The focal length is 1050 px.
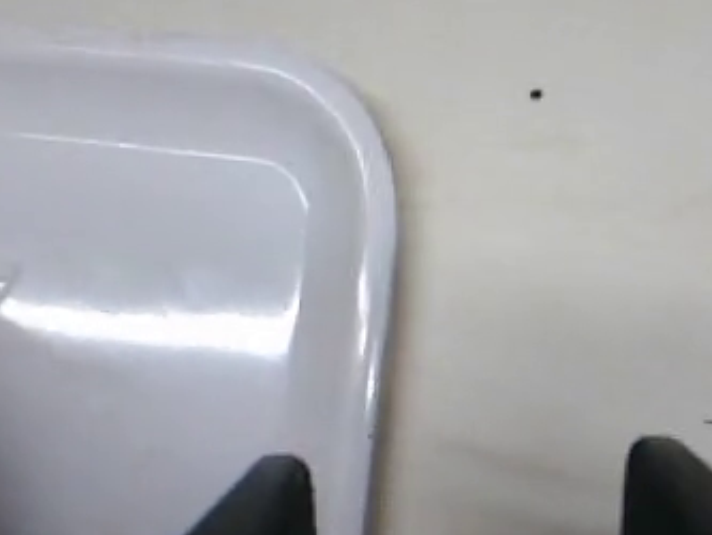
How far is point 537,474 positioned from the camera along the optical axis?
192 mm

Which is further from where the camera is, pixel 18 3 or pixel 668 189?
pixel 18 3

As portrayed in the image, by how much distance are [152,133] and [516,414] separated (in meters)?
0.089

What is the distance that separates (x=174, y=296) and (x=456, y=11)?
0.077m

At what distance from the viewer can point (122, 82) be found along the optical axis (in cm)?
21.1

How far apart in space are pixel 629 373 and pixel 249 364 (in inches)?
2.82

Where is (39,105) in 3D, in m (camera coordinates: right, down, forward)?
(-0.063, -0.032, 0.216)

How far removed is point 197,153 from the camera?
0.209 meters

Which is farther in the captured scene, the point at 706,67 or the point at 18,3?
the point at 18,3

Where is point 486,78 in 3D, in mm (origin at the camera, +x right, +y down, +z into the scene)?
(25, -36, 200)

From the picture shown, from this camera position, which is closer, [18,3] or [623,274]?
[623,274]

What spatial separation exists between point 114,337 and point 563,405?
88mm

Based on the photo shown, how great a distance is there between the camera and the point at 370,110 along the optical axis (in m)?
0.202

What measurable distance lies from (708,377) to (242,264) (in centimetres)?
9.0

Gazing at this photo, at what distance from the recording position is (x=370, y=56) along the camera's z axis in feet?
0.669

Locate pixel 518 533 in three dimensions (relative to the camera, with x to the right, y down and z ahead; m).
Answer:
(0.030, 0.049, 0.192)

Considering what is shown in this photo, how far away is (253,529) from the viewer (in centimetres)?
9.6

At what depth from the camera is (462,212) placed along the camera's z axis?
19.8 cm

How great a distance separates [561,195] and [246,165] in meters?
0.061

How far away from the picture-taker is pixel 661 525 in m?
0.098

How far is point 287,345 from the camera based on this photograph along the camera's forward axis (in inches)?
7.94
